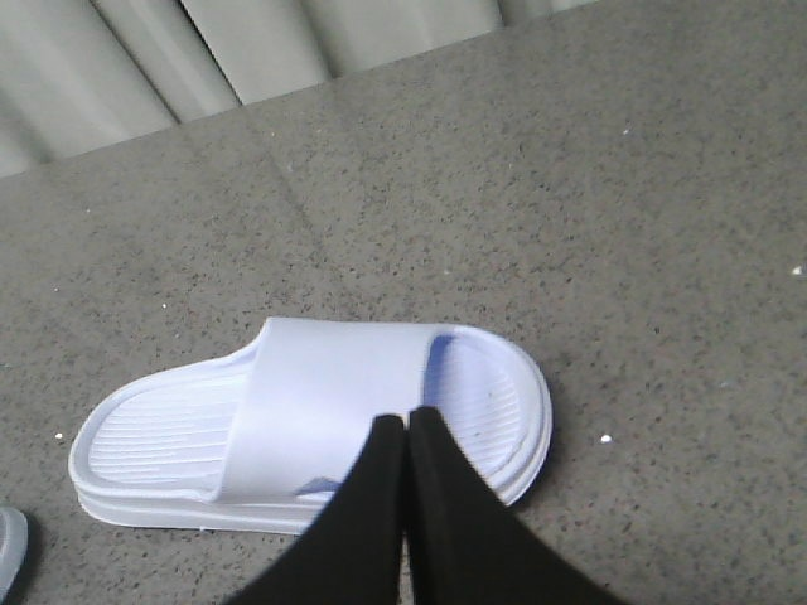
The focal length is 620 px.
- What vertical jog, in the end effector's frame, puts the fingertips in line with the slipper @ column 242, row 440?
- Move the gripper 72 mm down.
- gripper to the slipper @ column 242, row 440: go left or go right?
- That's left.
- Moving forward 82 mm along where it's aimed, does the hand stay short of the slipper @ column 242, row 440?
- Yep.
